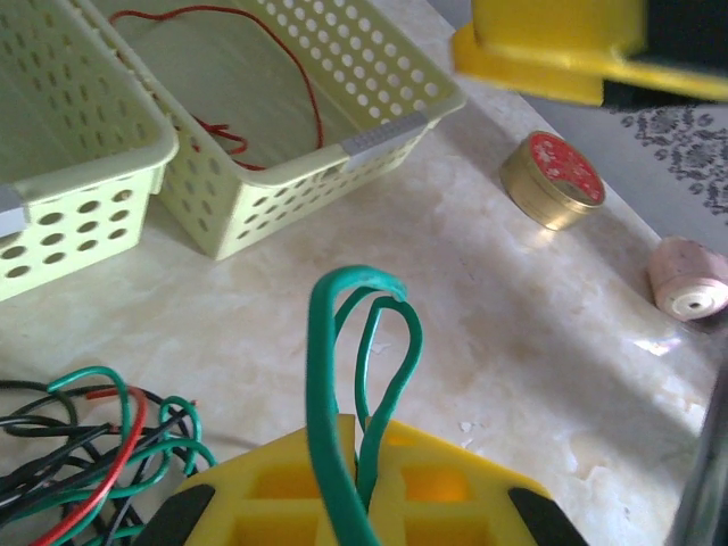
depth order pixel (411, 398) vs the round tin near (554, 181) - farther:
the round tin near (554, 181)
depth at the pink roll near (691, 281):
41.2 centimeters
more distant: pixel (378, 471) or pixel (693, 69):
pixel (693, 69)
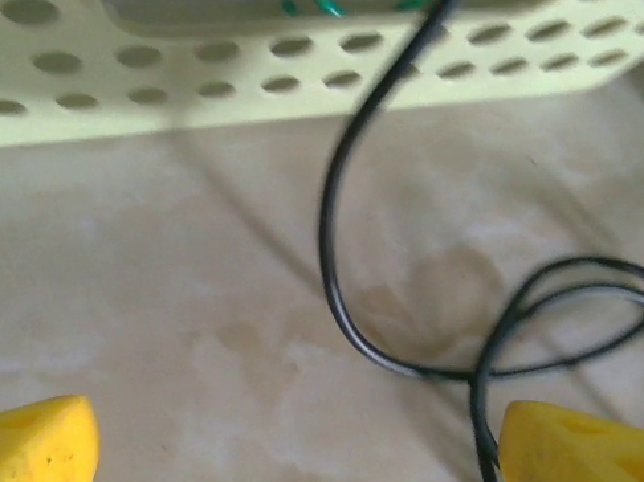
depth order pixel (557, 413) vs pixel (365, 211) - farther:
pixel (365, 211)
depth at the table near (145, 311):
12.2 centimeters
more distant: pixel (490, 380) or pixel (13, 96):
pixel (490, 380)
